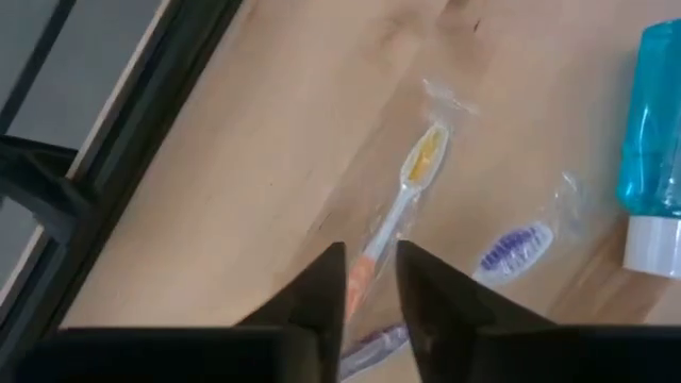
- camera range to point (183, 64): 17.0 cm
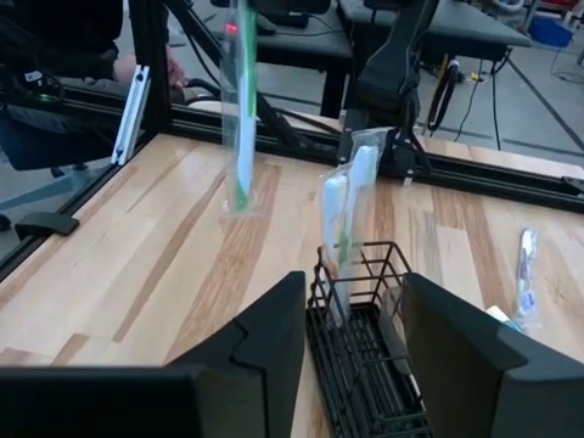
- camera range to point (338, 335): 36.2 cm
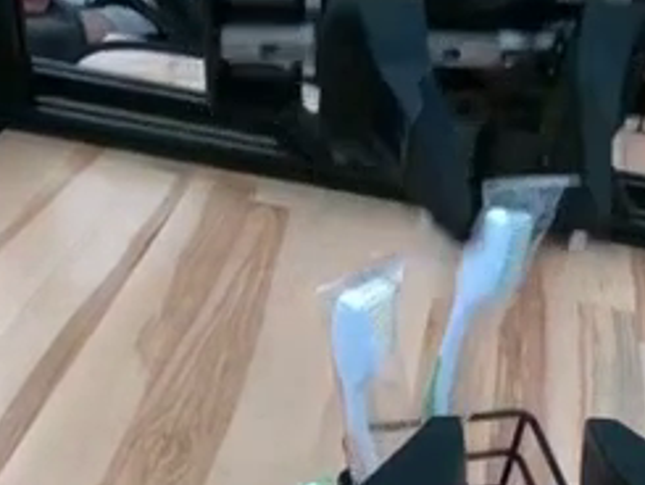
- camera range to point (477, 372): 47.6 cm
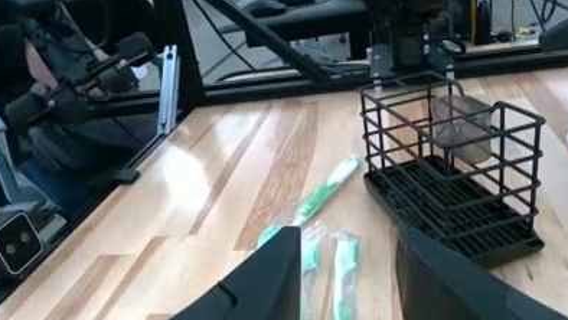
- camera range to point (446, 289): 7.4 cm
